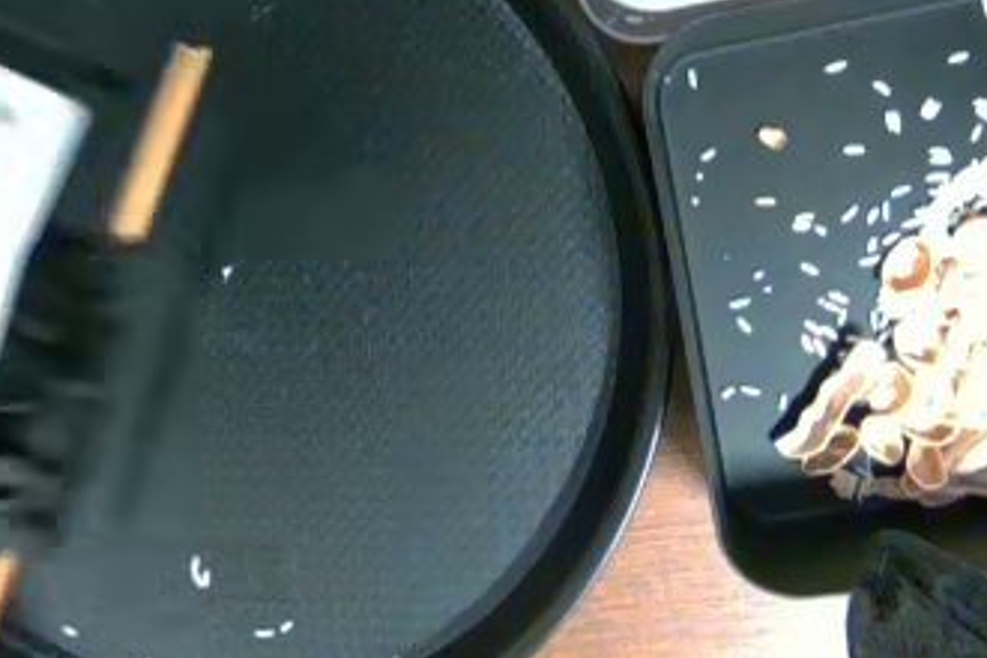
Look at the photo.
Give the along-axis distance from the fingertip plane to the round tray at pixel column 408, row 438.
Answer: 22 centimetres
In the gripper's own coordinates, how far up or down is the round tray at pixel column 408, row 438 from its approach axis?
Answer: 15 centimetres down
